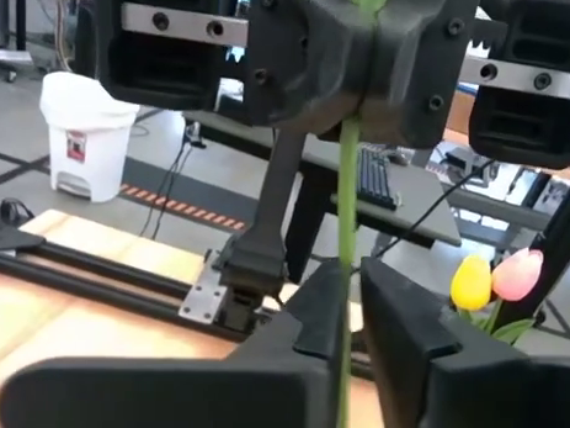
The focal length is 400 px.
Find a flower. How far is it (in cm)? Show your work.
Pixel: (515, 275)
Edge pixels: (497, 295), (540, 252)
Apparent size = √((540 − 497)² + (295 − 252)²) = 61 px
Actual size ≈ 5.0 cm
Distance from the camera = focal length × actual size ÷ apparent size = 400 × 5.0 ÷ 61 = 32.8 cm
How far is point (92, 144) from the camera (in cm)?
213.4
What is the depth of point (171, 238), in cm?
217.5
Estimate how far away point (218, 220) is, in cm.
248.6
